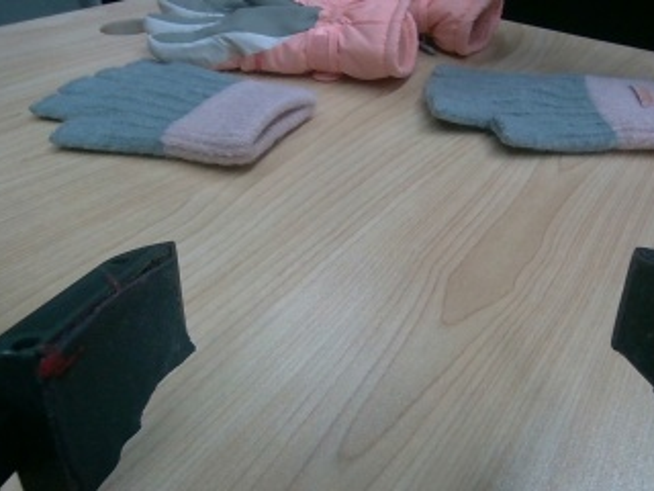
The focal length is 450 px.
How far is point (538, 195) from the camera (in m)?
0.22
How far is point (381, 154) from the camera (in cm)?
24.2
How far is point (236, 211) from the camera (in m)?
0.20
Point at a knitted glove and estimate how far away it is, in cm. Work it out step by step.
Location: (325, 37)
Opposite edges: (150, 39), (415, 39)
Size in pixels = 415 − 150 = 265 px
Actual size ≈ 18.6 cm
Distance from the camera = focal length × actual size ÷ size in pixels = 450 × 18.6 ÷ 265 = 31.6 cm
